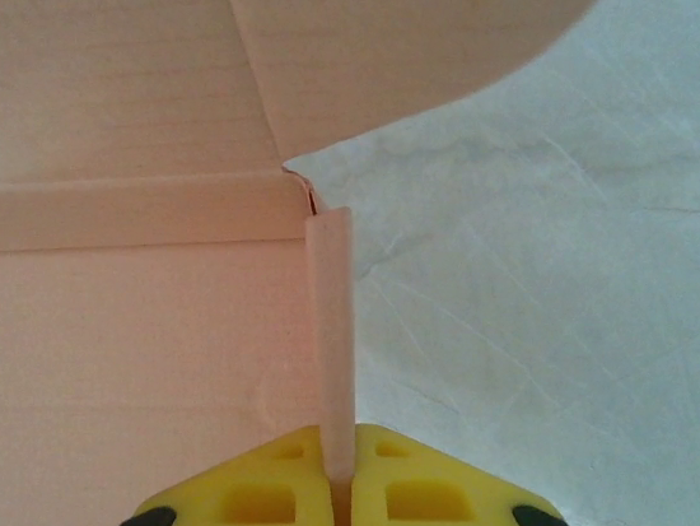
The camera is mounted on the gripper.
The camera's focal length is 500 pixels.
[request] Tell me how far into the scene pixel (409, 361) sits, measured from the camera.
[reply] 172mm
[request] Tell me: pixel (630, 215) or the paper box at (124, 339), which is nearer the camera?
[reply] The paper box at (124, 339)
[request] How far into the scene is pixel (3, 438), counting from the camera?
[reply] 113mm
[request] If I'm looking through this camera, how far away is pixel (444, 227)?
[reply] 162mm
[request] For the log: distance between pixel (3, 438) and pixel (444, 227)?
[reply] 132mm
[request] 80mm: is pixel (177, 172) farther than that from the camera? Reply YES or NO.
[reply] YES
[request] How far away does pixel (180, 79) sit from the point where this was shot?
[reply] 98mm
